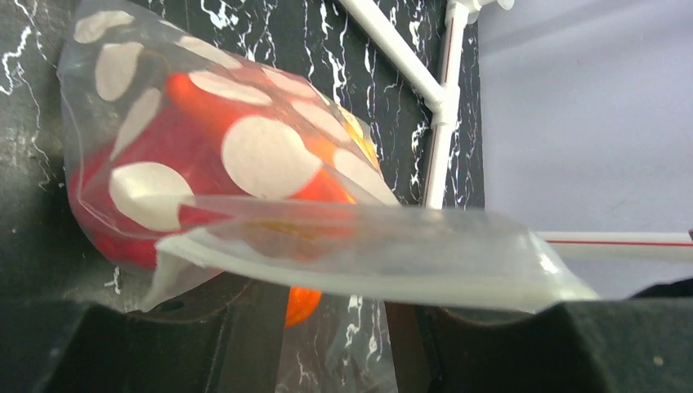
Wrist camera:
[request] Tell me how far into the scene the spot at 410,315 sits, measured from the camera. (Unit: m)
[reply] 0.09
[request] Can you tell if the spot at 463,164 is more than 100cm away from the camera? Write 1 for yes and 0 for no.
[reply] 0
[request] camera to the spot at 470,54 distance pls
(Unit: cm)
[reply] 63
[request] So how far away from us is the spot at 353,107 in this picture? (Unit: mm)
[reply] 375
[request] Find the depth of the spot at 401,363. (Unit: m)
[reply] 0.10
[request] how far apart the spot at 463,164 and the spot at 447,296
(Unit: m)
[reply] 0.54
